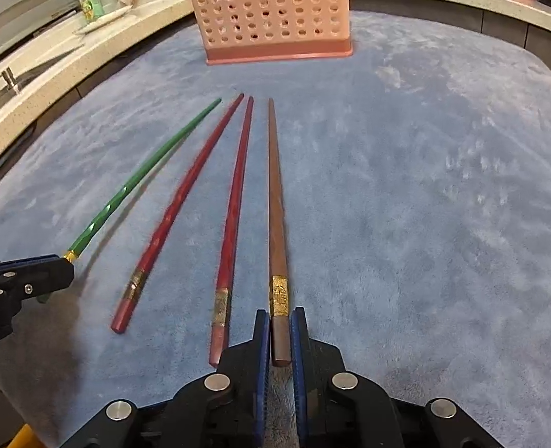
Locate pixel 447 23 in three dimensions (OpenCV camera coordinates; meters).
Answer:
(0.397, -0.478, 0.557)

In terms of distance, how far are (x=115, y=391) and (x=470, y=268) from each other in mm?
197

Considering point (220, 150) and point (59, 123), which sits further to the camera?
point (59, 123)

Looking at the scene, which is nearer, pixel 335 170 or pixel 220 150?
pixel 335 170

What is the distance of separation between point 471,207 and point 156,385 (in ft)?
0.670

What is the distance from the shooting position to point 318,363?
0.263ft

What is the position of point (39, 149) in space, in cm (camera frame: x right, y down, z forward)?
(-30.6, -10.1, 32.3)

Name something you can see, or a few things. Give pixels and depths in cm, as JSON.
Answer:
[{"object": "brown chopstick", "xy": [276, 205], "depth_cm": 18.9}]

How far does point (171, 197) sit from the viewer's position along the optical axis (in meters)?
0.212

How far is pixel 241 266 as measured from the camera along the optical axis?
0.170 metres

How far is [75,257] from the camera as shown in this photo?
17.7 centimetres

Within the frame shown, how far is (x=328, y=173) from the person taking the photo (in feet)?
0.672

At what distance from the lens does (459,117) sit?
0.753ft

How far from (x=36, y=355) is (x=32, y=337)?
15 mm

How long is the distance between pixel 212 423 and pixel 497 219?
18.8cm

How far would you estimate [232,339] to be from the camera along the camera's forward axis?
5.66 inches

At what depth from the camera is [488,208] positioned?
6.60 inches
